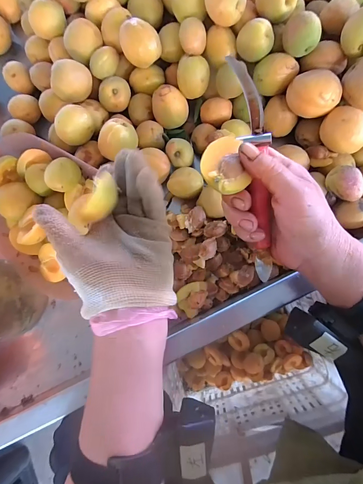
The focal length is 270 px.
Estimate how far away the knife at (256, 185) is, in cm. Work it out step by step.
Opposite edges: (236, 59), (267, 281)
Physical span across the view ≈ 20.1 cm
Span in pixels = √((267 − 236)² + (281 − 59)²) = 224 px
Depth = focal length × physical span / span in pixels = 270 × 20.1 / 224 = 24.2 cm
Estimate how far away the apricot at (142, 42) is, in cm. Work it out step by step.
Opposite edges: (140, 18), (140, 68)
Physical span across the view ≈ 6.2 cm
Span in pixels = 68 − 18 = 50 px
Depth = focal length × physical span / span in pixels = 270 × 6.2 / 50 = 33.5 cm
